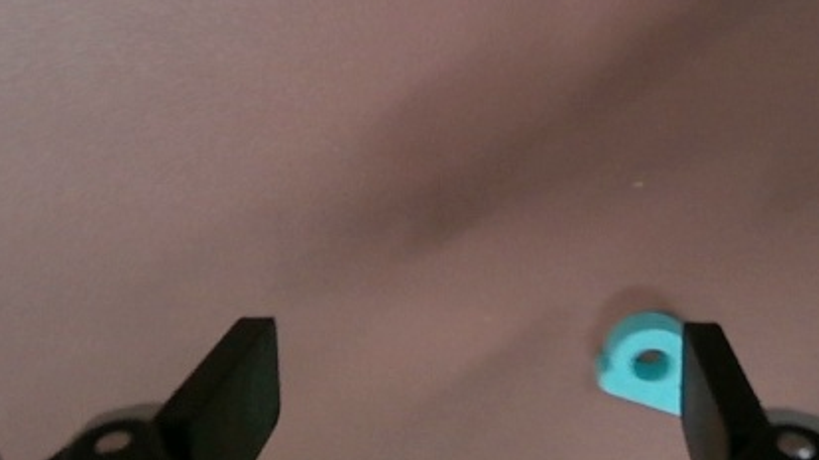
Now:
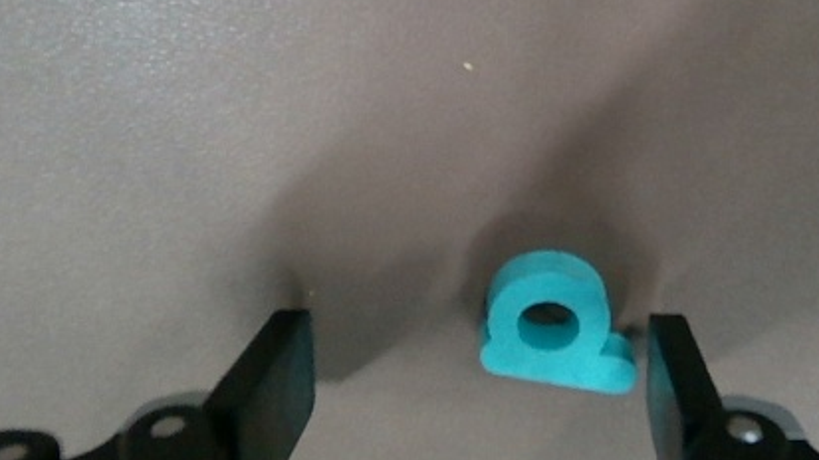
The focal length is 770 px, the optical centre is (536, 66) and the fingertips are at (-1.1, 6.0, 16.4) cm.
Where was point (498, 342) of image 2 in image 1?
[617, 372]
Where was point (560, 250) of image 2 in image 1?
[663, 313]
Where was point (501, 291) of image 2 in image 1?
[624, 337]
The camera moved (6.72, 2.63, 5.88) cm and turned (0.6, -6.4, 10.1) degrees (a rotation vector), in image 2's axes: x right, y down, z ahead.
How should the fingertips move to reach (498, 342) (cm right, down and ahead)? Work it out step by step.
Same point in image 1: (617, 372)
Lens distortion: small
With the camera's turn undone = (617, 372) rotated by (-0.6, 6.4, -10.1) degrees = (761, 361)
Shift in x = 761 − 498 = 263 px
Pixels from centre = 761 − 536 = 225 px
Depth = (focal length × move right − pixels from centre × move ahead) / shift = (770 × 6.72 − 225 × 5.88) / 263 = (5174.4 − 1323) / 263 = 3851.4 / 263 = 14.6 cm
Right of the camera = (x − centre x) × depth / focal length = (498 − 536) × 14.6 / 770 = -0.7 cm
Down from the camera = (y − centre y) × depth / focal length = (342 − 66) × 14.6 / 770 = 5.2 cm
Offset = (right, down, depth) − fingertips = (-0.7, 5.2, 14.6) − (-1.1, 6.0, 16.4) = (0.4, -0.8, -1.8) cm
Between the fingers? yes
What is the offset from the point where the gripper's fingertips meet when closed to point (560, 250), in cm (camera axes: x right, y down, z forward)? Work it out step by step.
Same point in image 1: (663, 313)
Lens distortion: small
With the camera's turn undone = (663, 313) rotated by (-0.6, 6.4, -10.1) degrees = (797, 294)
Shift in x = 797 − 560 = 237 px
Pixels from centre = 797 − 536 = 261 px
Depth = (focal length × move right − pixels from centre × move ahead) / shift = (770 × 6.72 − 261 × 5.88) / 237 = (5174.4 − 1534.68) / 237 = 3639.72 / 237 = 15.4 cm
Right of the camera = (x − centre x) × depth / focal length = (560 − 536) × 15.4 / 770 = 0.5 cm
Down from the camera = (y − centre y) × depth / focal length = (250 − 66) × 15.4 / 770 = 3.7 cm
Offset = (right, down, depth) − fingertips = (0.5, 3.7, 15.4) − (-1.1, 6.0, 16.4) = (1.6, -2.3, -1.0) cm
Between the fingers? no
